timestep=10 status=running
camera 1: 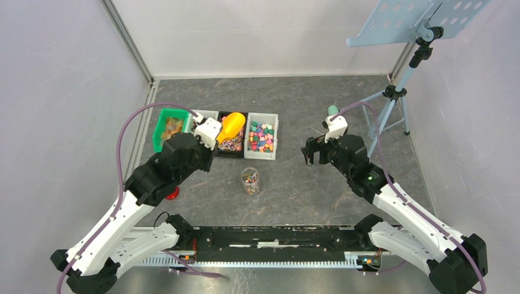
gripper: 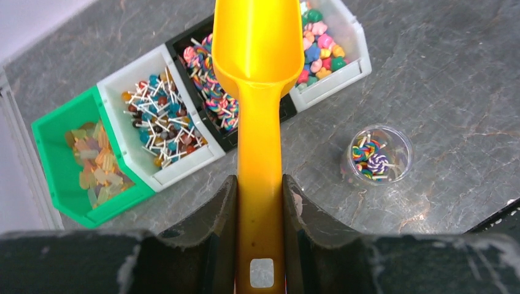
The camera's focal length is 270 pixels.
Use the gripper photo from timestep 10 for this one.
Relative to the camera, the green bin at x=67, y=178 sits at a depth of 15.8 inches.
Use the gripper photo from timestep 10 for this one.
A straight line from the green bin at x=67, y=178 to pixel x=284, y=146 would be 13.2 inches long.
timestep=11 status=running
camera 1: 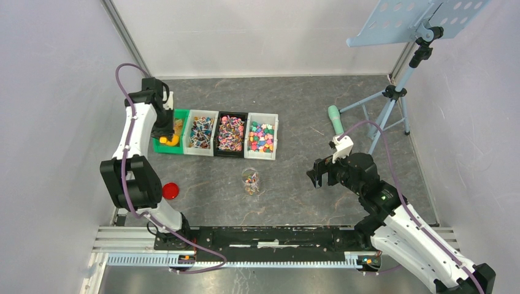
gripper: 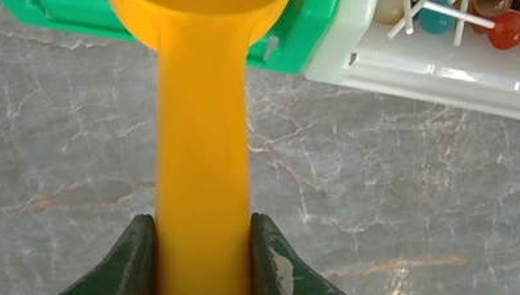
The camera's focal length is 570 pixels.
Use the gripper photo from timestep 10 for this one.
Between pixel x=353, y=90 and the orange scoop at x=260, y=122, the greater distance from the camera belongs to pixel x=353, y=90.
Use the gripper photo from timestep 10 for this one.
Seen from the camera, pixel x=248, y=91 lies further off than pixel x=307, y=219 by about 2.4 inches.
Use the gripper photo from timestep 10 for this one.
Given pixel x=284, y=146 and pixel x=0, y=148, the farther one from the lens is pixel x=0, y=148.
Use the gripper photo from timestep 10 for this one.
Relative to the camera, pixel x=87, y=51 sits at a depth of 20.1 inches.
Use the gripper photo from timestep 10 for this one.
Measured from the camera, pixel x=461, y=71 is 15.0 inches away.
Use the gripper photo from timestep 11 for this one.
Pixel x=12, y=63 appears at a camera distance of 10.7 inches.
